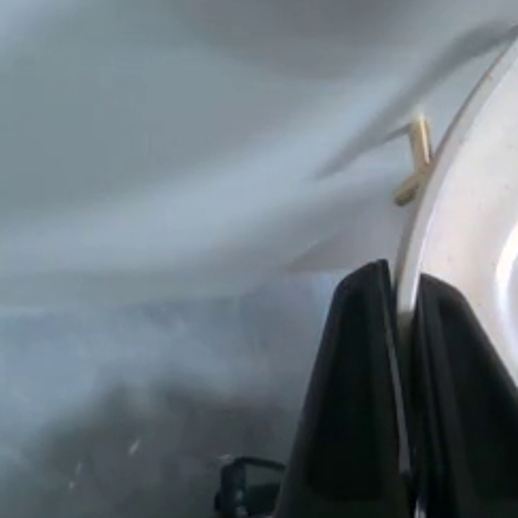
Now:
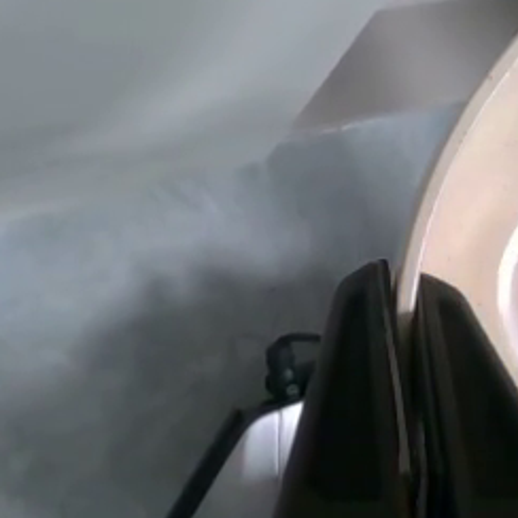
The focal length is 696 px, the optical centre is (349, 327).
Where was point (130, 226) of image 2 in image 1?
[104, 336]
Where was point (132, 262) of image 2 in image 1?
[99, 370]
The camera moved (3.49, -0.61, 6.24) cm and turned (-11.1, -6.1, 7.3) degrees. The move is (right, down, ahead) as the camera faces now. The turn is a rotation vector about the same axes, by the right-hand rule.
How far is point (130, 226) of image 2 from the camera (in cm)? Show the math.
Match in image 1: (104, 336)
Lens distortion: small
With the camera's turn undone = (104, 336) rotated by (11.1, 6.1, -7.3) degrees = (177, 228)
Parallax in x = 177 - 130 = 47 px
Pixels from centre = 177 - 349 = -172 px
Depth = (focal length × move right - pixels from centre × move ahead) / parallax = (696 × 3.49 - (-172) × 6.24) / 47 = (2429.04 - (-1073.28)) / 47 = 3502.32 / 47 = 74.5 cm
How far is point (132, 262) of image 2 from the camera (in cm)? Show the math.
Match in image 1: (99, 370)
Lens distortion: small
With the camera's turn undone = (99, 370) rotated by (11.1, 6.1, -7.3) degrees = (178, 262)
Parallax in x = 178 - 132 = 46 px
Pixels from centre = 178 - 349 = -171 px
Depth = (focal length × move right - pixels from centre × move ahead) / parallax = (696 × 3.49 - (-171) × 6.24) / 46 = (2429.04 - (-1067.04)) / 46 = 3496.08 / 46 = 76.0 cm
